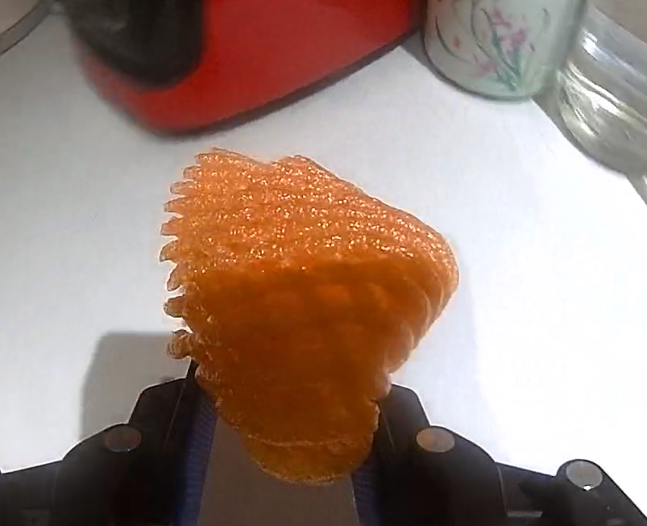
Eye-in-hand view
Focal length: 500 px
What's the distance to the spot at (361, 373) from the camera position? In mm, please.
86 millimetres, roughly.
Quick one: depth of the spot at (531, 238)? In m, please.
Approximately 0.205 metres.
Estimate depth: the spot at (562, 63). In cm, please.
Its depth is about 22.7 centimetres.
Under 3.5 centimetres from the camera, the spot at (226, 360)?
No
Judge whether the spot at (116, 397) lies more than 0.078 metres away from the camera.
Yes
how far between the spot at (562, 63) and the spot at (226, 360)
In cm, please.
About 23.5 centimetres.
